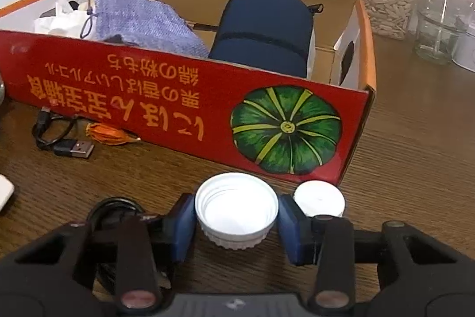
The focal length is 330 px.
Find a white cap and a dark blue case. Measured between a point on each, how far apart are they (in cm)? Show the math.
White cap: at (236, 212), depth ≈ 13.6 cm
Dark blue case: at (265, 35), depth ≈ 22.6 cm
Difference in the image plane ≈ 10.2 cm
Depth difference = 22.6 - 13.6 = 9.0 cm
Straight-line distance = sqrt(difference in the image plane^2 + depth difference^2) = sqrt(10.2^2 + 9.0^2) = 13.6 cm
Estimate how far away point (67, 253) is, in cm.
6.9
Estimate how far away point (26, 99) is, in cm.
24.2
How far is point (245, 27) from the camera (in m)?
0.232
